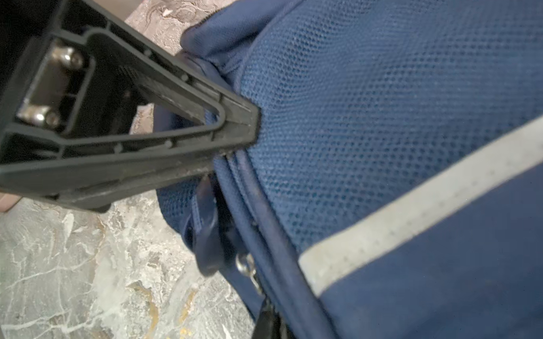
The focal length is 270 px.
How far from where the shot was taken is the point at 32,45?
0.085 meters

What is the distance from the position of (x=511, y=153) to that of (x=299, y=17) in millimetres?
86

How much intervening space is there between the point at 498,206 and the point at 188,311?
0.674 feet

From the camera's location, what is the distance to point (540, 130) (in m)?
0.060

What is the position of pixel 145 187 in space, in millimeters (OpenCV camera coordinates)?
(-50, 6, 108)

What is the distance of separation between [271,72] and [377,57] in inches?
1.57

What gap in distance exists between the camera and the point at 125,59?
0.333 feet

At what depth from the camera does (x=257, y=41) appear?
0.110 meters

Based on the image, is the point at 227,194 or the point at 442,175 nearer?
the point at 442,175

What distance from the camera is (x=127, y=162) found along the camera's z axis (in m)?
0.088

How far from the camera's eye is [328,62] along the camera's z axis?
98mm

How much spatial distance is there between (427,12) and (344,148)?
2.17 inches

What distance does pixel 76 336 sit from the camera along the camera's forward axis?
0.224m

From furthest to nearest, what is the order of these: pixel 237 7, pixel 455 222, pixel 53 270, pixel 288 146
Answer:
pixel 53 270
pixel 237 7
pixel 288 146
pixel 455 222

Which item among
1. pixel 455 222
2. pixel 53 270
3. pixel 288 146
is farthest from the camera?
pixel 53 270

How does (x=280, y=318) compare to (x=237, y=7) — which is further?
(x=237, y=7)

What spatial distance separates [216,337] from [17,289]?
220 millimetres

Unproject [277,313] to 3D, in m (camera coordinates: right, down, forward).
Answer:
(0.002, 0.040, 0.080)

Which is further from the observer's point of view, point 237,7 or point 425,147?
point 237,7

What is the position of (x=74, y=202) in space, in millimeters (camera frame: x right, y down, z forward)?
(-77, 12, 106)

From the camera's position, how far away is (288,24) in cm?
10.8

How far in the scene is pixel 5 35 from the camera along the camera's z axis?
0.081 metres

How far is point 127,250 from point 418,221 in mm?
253
